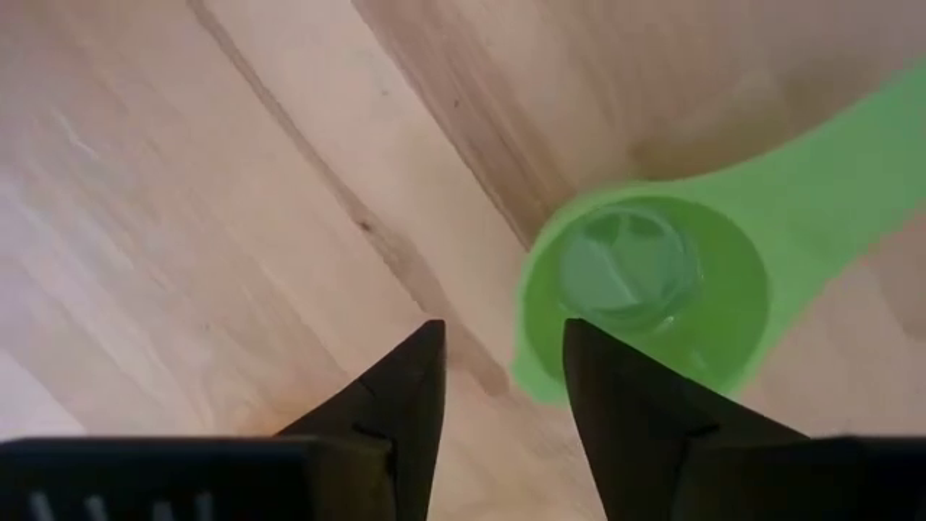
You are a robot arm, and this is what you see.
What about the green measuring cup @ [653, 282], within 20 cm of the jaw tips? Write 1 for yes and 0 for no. 1
